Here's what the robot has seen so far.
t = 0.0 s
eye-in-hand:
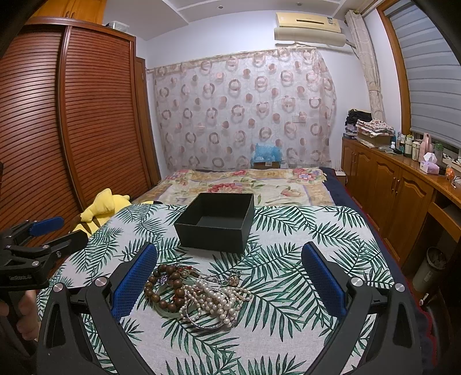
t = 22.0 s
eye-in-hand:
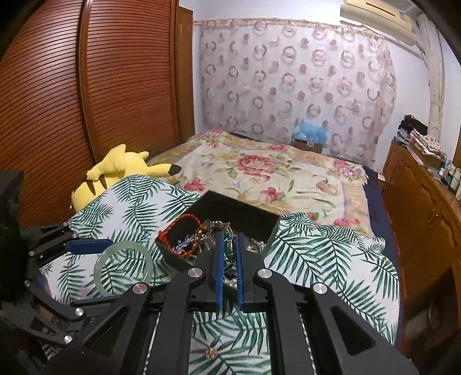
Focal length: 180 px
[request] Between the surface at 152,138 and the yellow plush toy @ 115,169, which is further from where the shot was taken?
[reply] The surface at 152,138
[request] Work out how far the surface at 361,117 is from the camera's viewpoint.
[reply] 136 centimeters
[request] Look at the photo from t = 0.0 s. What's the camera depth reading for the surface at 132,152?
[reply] 123 centimeters
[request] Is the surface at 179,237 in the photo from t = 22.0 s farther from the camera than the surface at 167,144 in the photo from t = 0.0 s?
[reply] Nope
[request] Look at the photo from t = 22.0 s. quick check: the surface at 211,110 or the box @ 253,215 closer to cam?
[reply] The box @ 253,215
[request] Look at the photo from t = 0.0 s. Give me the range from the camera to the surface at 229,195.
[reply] 40 centimeters
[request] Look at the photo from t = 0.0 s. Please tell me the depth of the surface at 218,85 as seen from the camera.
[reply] 187 centimeters
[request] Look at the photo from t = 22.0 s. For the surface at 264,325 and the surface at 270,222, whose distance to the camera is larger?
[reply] The surface at 270,222
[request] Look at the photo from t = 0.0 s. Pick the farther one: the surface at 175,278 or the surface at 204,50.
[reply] The surface at 204,50
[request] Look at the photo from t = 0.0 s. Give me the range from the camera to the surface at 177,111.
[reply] 208 centimeters
